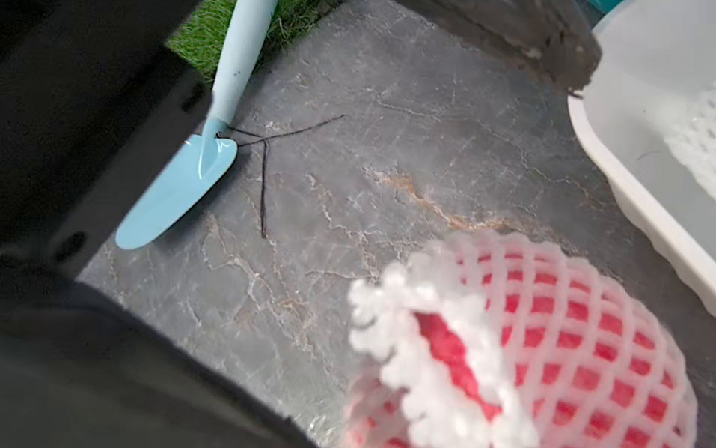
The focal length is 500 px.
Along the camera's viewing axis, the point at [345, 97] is 35.1 centimetres out.
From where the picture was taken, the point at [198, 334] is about 32.1 centimetres away.
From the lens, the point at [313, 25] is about 40.8 centimetres away.
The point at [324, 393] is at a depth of 25.8 centimetres.
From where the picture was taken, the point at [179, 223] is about 37.8 centimetres away.
